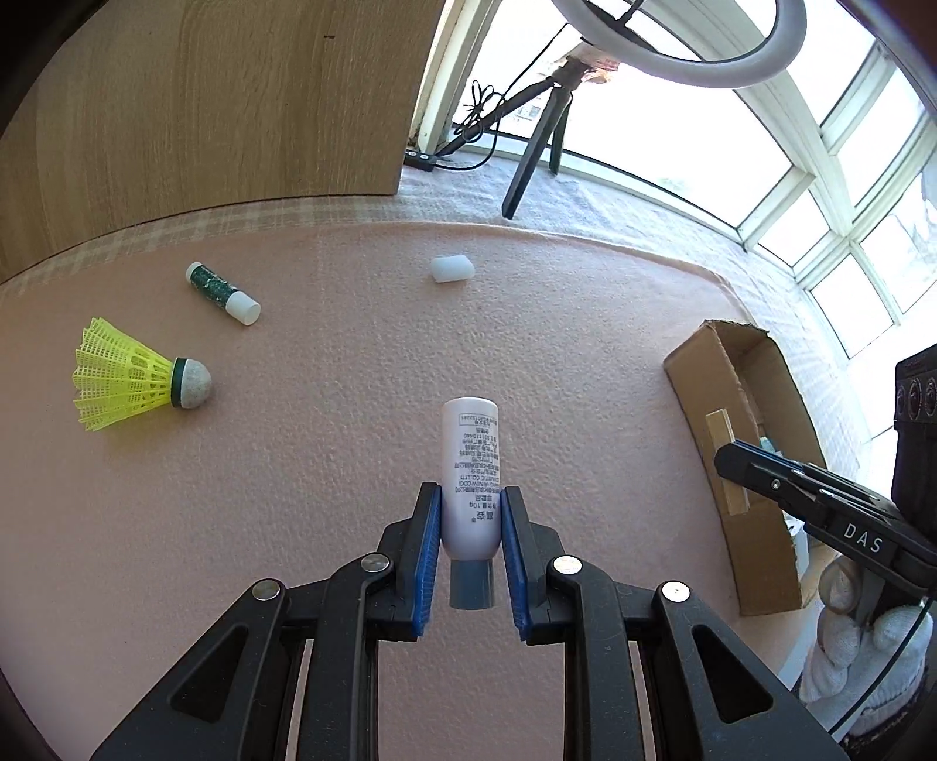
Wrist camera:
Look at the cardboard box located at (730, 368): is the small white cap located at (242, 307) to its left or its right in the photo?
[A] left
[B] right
[A]
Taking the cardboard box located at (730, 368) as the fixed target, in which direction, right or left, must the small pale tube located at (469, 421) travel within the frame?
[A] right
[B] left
[A]
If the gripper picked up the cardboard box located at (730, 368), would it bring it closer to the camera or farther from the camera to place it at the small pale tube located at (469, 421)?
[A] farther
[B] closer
[B]
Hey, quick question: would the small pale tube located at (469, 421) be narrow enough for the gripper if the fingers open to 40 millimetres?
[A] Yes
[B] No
[A]
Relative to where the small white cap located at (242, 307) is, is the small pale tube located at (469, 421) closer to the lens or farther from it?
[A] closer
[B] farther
[A]
